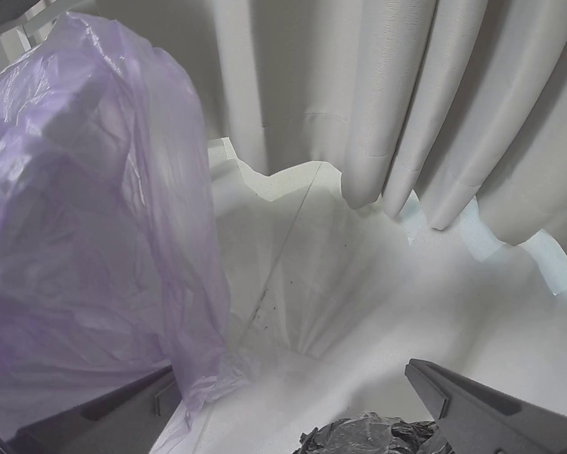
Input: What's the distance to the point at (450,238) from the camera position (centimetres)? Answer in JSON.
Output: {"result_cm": 29.0}
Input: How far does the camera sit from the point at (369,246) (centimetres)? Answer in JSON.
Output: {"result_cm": 29.0}
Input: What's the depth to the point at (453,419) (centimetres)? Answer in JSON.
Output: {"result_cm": 4.8}
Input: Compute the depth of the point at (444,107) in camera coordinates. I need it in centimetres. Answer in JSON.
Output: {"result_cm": 16.9}
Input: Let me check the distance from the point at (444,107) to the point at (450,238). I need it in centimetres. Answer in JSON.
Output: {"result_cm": 20.3}
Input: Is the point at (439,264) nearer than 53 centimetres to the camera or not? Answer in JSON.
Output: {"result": true}
